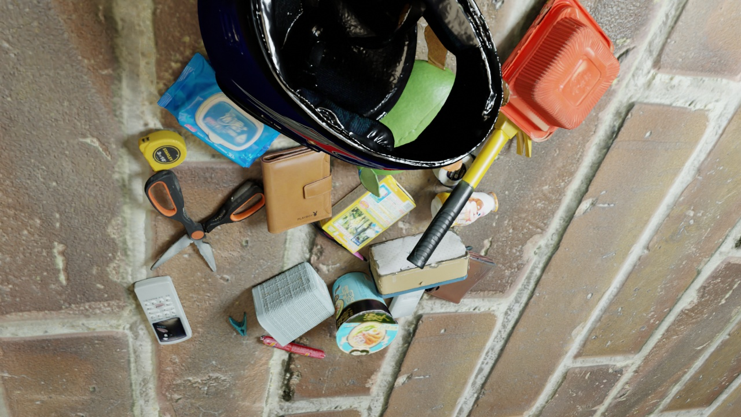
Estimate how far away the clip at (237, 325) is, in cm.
97.6
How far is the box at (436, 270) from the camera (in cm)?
94.0
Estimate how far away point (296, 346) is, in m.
1.04
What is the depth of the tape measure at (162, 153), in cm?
72.3
